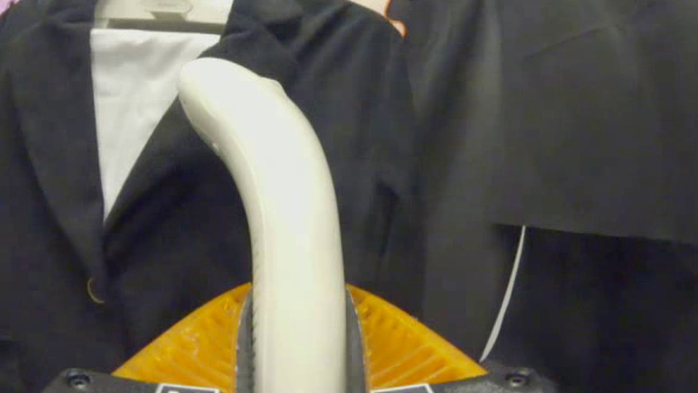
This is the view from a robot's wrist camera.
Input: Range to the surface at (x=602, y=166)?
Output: 0.497 m.
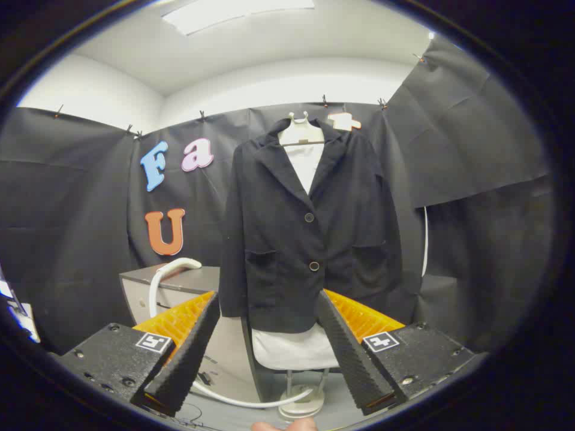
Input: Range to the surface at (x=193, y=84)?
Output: 1.296 m.
